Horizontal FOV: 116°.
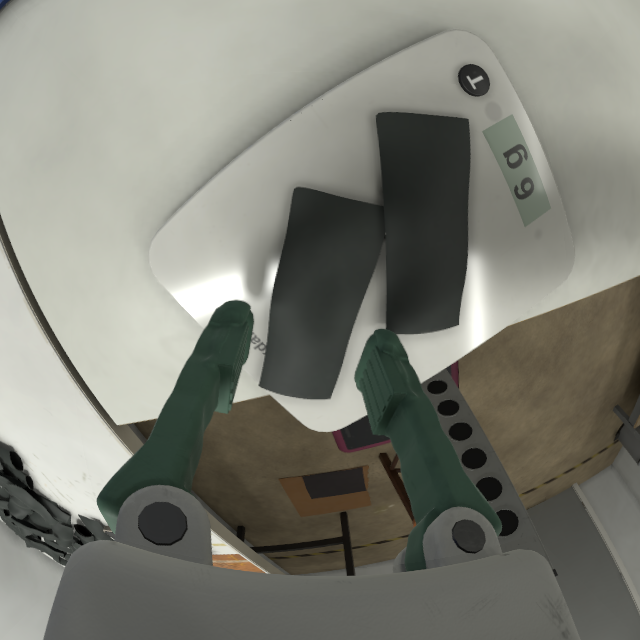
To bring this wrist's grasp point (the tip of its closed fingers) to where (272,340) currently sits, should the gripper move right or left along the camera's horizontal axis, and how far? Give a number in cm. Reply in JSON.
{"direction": "left", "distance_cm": 2.0}

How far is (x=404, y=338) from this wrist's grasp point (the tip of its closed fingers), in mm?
70

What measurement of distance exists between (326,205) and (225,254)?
0.180 feet

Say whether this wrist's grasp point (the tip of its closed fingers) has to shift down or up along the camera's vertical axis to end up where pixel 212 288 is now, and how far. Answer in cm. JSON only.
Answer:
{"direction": "up", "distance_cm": 2.8}

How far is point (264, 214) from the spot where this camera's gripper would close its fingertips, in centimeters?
6.5

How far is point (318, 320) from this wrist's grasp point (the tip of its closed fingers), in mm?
28

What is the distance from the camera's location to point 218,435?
1268 mm

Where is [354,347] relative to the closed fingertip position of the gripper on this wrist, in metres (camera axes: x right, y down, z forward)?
(0.025, 0.004, 0.044)

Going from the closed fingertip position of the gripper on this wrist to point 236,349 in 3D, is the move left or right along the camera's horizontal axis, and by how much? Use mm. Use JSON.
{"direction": "left", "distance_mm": 22}

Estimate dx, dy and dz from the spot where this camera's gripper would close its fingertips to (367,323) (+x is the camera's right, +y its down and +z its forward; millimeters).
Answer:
(32, -10, 37)

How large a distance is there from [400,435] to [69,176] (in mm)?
222

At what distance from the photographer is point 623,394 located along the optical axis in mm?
1427

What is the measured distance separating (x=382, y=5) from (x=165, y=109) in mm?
129

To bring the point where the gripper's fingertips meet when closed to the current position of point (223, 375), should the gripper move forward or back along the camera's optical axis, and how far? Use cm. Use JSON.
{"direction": "back", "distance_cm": 4.0}

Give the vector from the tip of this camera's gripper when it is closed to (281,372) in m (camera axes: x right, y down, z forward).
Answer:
(-0.016, 0.017, 0.037)

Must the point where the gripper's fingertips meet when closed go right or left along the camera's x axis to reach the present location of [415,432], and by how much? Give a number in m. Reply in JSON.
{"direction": "right", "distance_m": 0.036}

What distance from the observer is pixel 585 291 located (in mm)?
191

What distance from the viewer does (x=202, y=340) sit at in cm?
10.3

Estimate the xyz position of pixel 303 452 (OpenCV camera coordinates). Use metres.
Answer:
(-0.074, 0.595, 1.338)

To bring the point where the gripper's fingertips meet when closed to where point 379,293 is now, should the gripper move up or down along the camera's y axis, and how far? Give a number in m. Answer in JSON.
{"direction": "up", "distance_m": 0.025}
